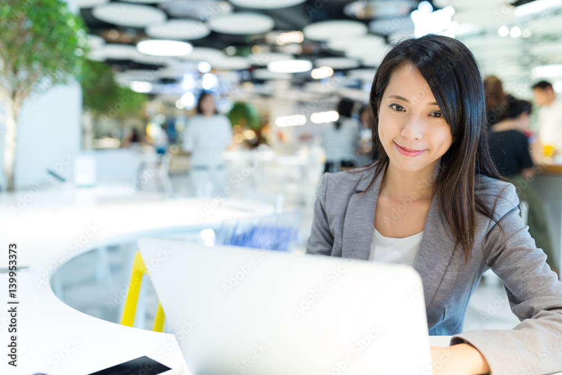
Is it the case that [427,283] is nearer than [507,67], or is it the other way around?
[427,283]

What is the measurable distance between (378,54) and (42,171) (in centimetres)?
318

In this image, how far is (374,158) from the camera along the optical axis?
143cm

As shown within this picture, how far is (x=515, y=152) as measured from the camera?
317cm

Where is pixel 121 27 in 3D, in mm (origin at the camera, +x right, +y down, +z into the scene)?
(-3320, -3315, 8938)

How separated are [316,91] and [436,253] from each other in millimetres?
15259

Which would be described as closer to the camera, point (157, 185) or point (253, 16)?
point (253, 16)

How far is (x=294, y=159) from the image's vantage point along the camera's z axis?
838 cm

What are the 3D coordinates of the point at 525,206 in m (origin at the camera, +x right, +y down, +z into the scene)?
(1.80, 0.14, 3.17)

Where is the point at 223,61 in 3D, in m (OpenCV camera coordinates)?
(-1.30, -2.88, 9.84)

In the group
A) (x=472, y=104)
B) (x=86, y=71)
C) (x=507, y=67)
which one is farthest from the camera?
(x=507, y=67)

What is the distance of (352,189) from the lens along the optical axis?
1318mm

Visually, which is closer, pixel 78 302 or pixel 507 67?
pixel 78 302

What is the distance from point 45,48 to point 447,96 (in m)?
2.63

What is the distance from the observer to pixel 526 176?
11.0 feet

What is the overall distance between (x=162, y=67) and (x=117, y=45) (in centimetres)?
320

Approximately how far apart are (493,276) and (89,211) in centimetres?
298

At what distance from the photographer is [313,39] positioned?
7.54 m

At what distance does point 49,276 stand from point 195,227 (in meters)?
0.75

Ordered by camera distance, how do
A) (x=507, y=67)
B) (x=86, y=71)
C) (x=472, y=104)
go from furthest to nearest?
1. (x=507, y=67)
2. (x=86, y=71)
3. (x=472, y=104)

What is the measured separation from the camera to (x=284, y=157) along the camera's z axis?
8758 millimetres

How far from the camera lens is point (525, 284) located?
92cm

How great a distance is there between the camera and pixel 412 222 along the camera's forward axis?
47.9 inches
